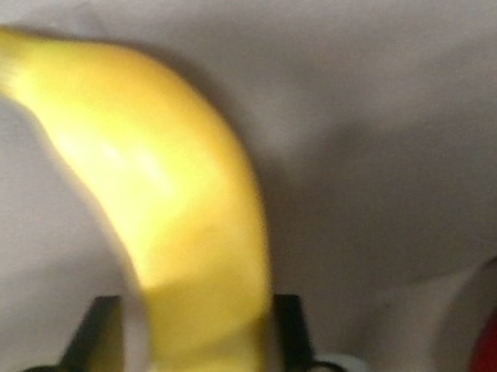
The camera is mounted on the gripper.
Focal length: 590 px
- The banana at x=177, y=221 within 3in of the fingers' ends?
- yes
